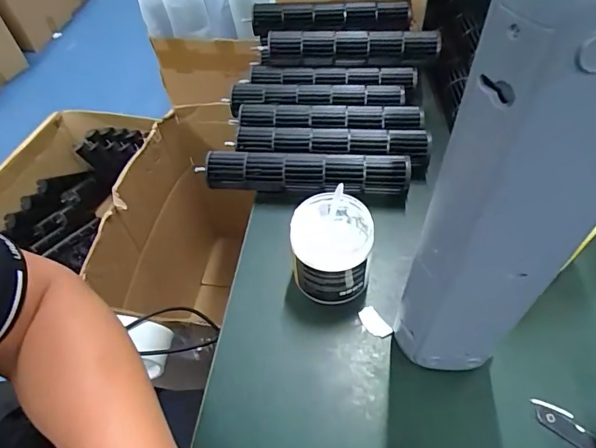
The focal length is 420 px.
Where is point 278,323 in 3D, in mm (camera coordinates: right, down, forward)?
(-19, 95, 406)

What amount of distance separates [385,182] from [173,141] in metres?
0.70

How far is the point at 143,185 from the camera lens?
35.92 inches

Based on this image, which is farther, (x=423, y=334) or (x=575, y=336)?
(x=575, y=336)

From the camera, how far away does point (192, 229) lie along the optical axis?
1269 mm

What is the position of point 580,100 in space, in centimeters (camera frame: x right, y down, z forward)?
(10.1, -4.4, 15.3)

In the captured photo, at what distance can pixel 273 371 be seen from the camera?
0.38m

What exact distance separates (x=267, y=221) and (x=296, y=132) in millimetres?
117

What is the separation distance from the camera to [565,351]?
368 mm

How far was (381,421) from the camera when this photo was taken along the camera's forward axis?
34.2cm

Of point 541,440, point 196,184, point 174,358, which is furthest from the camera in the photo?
point 196,184

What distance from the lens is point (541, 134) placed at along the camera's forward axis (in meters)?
0.17

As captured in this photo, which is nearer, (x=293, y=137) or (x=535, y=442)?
(x=535, y=442)

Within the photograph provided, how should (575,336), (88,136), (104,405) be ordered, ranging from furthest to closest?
(88,136)
(575,336)
(104,405)

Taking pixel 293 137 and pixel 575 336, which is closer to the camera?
pixel 575 336

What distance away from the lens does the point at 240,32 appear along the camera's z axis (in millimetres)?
1180

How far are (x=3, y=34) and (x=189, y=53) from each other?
1638 mm

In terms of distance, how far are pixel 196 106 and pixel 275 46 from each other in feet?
1.49

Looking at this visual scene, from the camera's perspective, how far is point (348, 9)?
0.61 meters

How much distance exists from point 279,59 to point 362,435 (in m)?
0.48

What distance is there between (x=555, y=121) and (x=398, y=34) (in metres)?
0.45

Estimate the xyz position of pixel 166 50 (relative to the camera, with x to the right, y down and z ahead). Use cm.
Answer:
(-38.2, -50.2, 121.0)

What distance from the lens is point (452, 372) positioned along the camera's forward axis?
0.36m
